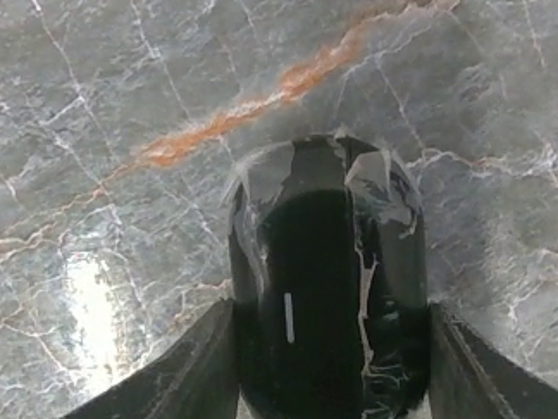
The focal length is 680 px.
Tell me how far it is between pixel column 290, row 318 and pixel column 152, row 404. Give it in centimetres. Return JSON.
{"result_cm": 4.1}
How much distance lies between pixel column 465, row 11 and pixel column 395, row 238, point to point (centimetres)? Return JSON.
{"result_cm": 5.4}
Distance from pixel column 527, row 14 to pixel column 9, row 347 (centimetres)? Return JSON.
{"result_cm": 13.9}
depth check: pixel column 324, row 347 vs pixel column 9, row 347, which is farther
Return JSON.
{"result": "pixel column 9, row 347"}
What depth does the camera see pixel column 395, row 238 at (centimetres)? Return JSON.
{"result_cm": 12.7}
